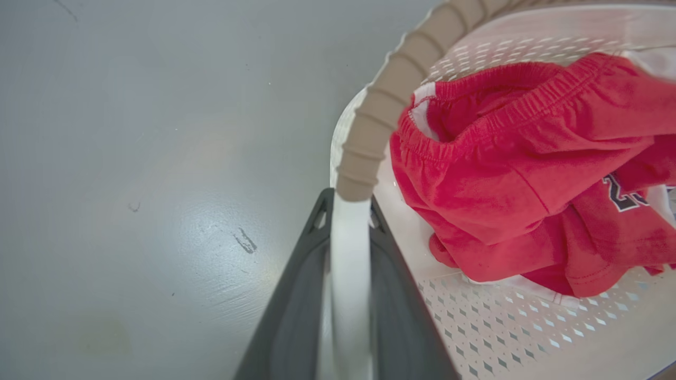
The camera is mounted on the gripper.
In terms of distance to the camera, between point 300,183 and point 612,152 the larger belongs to point 300,183.
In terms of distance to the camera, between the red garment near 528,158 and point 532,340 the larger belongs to point 532,340.
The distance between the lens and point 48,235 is 18 cm.
